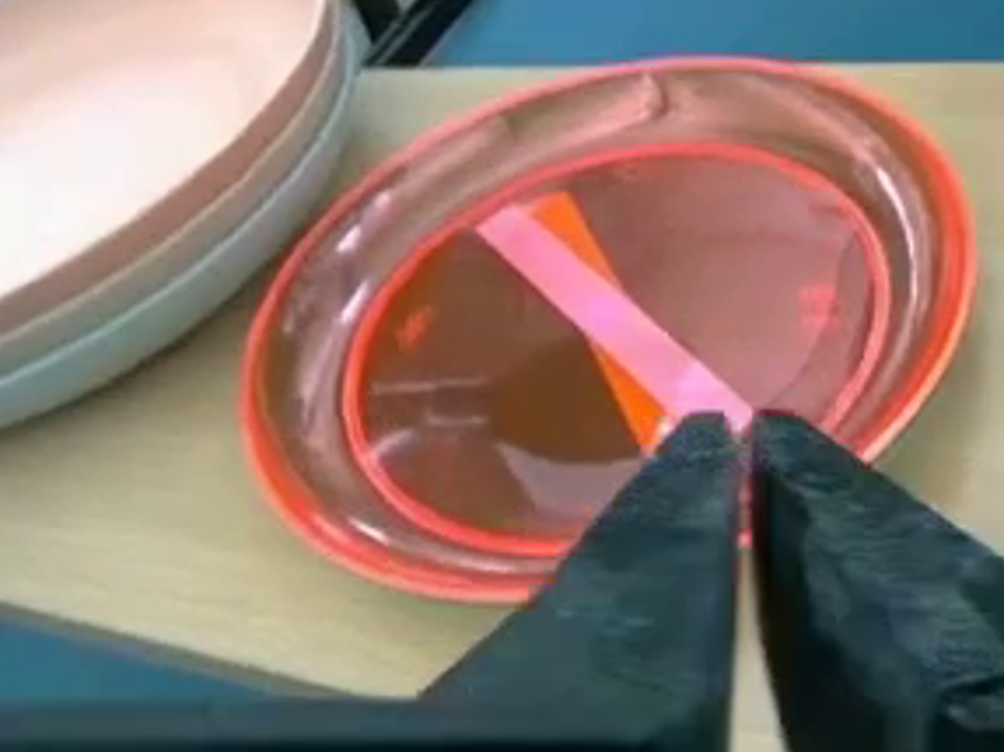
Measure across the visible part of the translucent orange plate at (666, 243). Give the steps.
Actual size ≈ 15.1 cm
Opposite edges: (254, 453), (952, 173)
Apparent size = √((952 − 254)² + (453 − 173)²) = 752 px
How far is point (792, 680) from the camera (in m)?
0.09
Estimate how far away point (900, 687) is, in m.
0.06
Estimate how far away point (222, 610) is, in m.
0.22
